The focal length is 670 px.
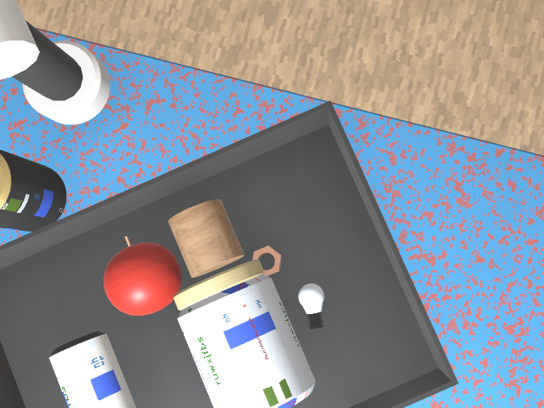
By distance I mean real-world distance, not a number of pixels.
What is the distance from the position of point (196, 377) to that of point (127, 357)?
2.70 inches

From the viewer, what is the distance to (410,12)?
1.535 metres

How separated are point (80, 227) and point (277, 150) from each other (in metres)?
0.197

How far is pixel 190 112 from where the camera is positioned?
66.6 cm

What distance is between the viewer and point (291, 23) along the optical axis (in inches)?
61.33

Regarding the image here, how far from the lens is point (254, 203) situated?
649mm

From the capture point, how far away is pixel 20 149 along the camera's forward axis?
0.678 m

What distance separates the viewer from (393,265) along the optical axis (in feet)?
2.011

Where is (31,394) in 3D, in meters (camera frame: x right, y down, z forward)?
(-0.228, 0.181, 0.650)

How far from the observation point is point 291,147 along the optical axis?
0.651 metres

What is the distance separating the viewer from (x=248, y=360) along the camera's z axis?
1.793 ft

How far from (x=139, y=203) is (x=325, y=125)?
0.192 m

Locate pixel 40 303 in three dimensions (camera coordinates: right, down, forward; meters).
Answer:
(-0.222, 0.095, 0.658)

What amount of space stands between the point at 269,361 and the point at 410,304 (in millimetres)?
151

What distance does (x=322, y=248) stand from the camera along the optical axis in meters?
0.638

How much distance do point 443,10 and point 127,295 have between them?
3.925 ft

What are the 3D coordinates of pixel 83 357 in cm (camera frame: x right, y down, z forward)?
(-16.4, 13.4, 59.8)

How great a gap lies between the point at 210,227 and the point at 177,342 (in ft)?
0.403
